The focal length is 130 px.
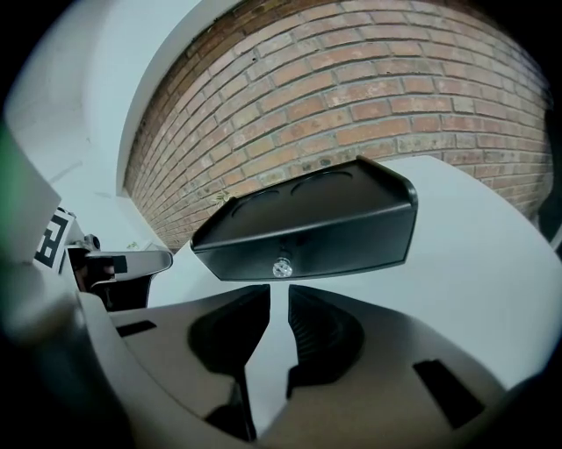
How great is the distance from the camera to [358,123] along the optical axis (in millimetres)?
290

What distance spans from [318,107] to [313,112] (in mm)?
21

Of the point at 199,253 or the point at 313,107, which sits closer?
the point at 199,253

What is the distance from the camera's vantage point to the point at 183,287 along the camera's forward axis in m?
0.214

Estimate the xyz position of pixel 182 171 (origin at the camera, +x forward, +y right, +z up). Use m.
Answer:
(0.578, -0.532, 0.267)

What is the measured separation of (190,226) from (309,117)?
98.6 centimetres

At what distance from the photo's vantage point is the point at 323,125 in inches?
12.80

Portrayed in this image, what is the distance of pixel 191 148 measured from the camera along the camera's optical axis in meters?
0.484

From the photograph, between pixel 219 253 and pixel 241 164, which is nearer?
pixel 219 253

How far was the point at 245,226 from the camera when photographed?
0.480 feet

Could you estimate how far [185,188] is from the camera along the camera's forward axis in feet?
2.116

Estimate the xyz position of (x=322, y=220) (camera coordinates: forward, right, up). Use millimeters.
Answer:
(99, 31, 1)

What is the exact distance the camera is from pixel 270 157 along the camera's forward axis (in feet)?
1.408

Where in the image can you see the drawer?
(351, 241)

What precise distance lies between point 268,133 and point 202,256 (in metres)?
0.406

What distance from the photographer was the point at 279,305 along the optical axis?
0.515 feet

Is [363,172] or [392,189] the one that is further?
[363,172]

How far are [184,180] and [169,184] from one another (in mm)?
198

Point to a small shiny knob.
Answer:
(281,269)
